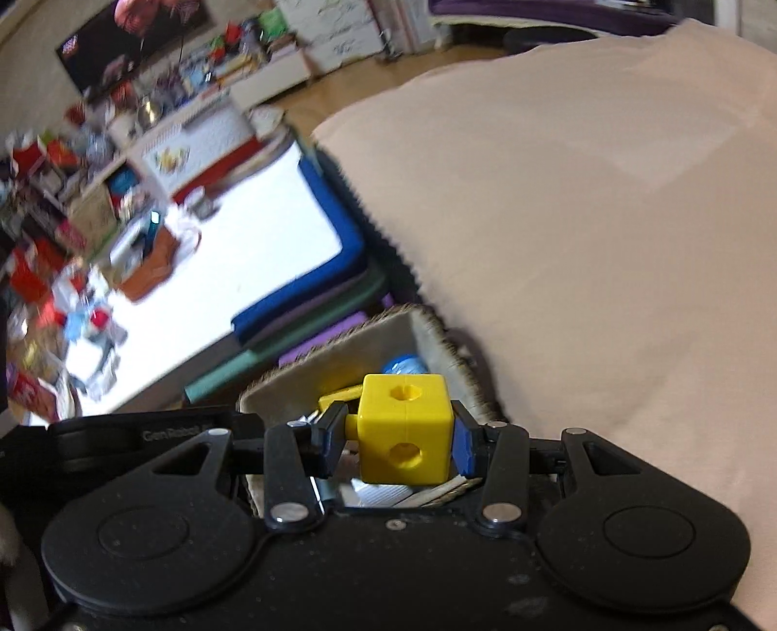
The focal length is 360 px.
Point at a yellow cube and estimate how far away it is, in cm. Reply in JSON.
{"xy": [406, 412], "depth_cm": 11.5}
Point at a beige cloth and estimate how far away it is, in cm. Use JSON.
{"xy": [578, 202], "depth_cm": 28.4}
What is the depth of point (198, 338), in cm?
46.4
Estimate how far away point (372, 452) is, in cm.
11.6
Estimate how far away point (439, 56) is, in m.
1.79
